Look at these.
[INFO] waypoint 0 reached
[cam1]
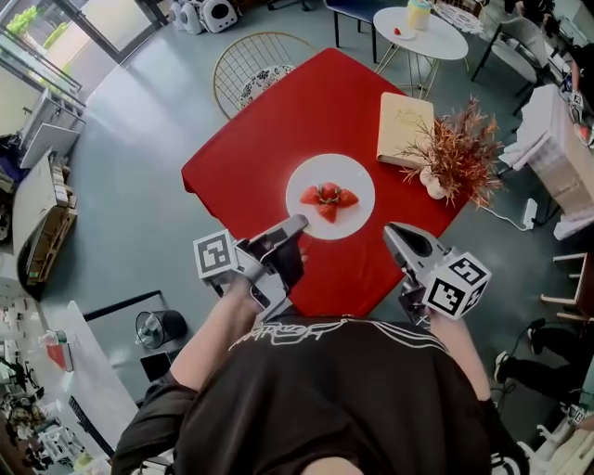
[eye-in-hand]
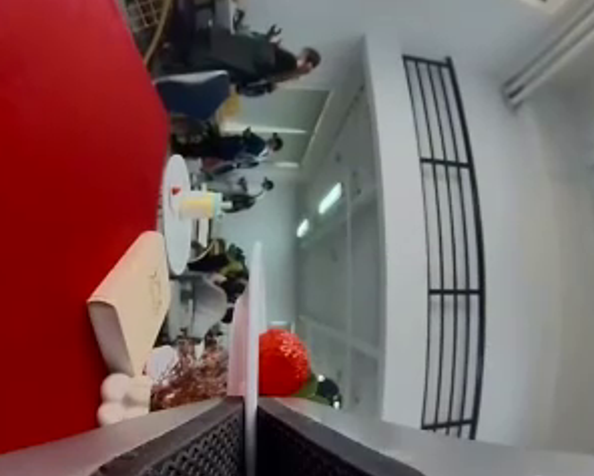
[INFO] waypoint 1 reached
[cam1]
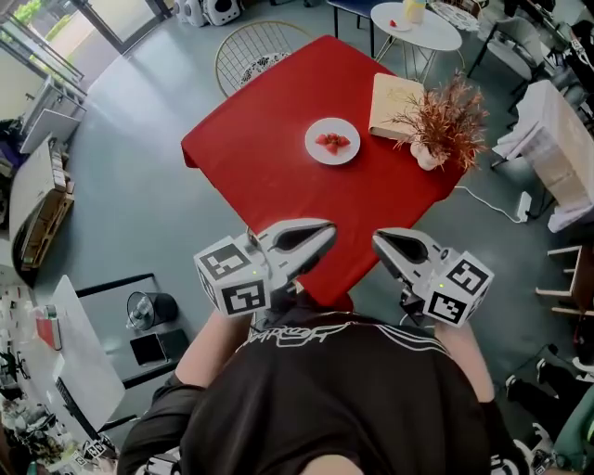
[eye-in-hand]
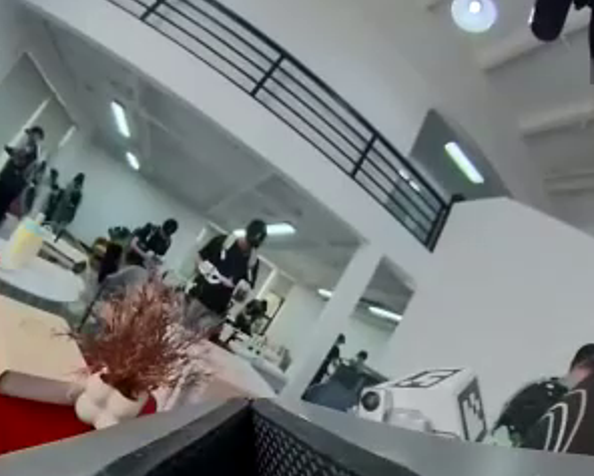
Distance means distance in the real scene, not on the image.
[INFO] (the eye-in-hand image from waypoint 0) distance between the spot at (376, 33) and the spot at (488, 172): 2.20 m
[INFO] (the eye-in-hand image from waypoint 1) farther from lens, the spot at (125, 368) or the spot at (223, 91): The spot at (223, 91)
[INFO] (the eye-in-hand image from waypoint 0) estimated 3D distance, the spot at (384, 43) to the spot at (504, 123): 1.95 m
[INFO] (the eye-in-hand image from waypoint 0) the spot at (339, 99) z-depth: 4.82 m
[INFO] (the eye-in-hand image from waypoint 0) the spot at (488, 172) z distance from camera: 3.59 m
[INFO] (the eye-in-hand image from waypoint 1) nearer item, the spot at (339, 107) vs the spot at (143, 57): The spot at (143, 57)
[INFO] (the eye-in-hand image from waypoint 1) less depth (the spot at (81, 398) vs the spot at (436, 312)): The spot at (81, 398)
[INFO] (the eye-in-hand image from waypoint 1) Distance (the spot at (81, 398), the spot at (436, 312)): 3.70 m
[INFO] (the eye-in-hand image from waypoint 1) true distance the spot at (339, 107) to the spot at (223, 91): 1.47 m
